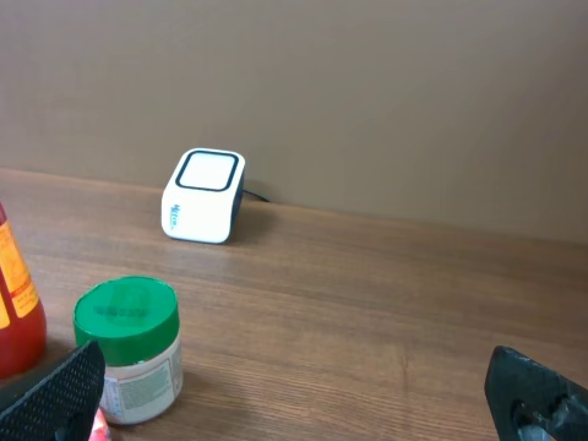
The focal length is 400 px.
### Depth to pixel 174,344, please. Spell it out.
twenty-seven centimetres

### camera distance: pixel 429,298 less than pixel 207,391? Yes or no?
no

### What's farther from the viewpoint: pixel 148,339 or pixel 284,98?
pixel 284,98

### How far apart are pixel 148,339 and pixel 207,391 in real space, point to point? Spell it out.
nine centimetres

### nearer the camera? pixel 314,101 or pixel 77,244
pixel 77,244

